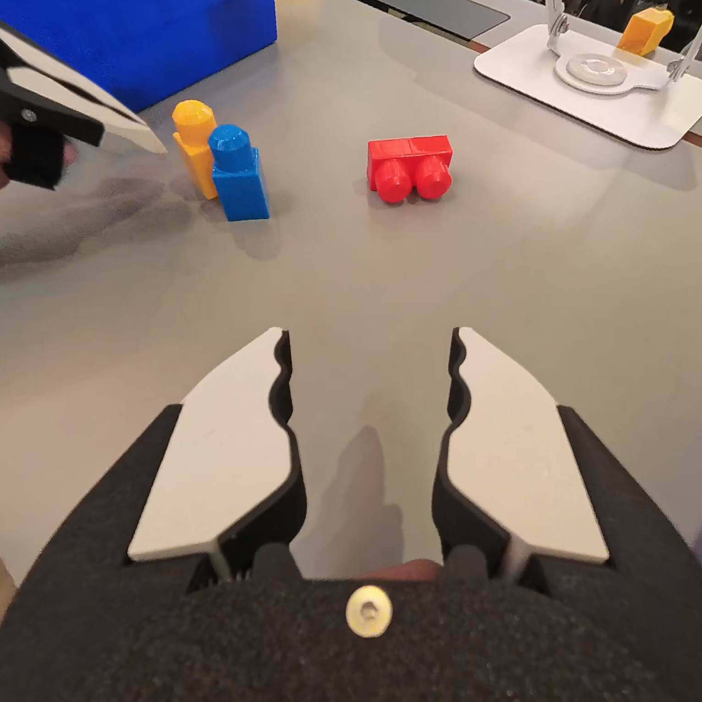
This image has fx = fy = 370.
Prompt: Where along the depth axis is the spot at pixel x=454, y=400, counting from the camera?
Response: 10.5 centimeters.

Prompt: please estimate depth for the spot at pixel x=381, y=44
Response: 43.6 centimeters.

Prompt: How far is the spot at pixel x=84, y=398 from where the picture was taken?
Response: 21.9 centimeters.

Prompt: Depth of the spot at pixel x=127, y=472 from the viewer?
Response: 7.6 centimeters.

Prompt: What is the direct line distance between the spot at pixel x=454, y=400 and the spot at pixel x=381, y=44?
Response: 49.8 centimeters.

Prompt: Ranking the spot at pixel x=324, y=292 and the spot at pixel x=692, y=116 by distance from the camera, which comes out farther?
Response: The spot at pixel x=692, y=116.

